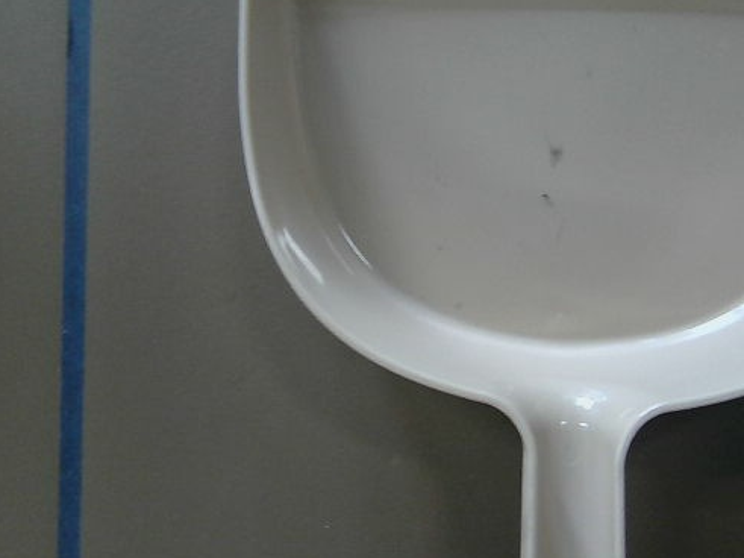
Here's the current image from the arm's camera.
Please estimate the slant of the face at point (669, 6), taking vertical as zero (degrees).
89 degrees

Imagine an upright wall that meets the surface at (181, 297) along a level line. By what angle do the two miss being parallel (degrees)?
90 degrees

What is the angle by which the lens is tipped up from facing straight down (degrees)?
10 degrees

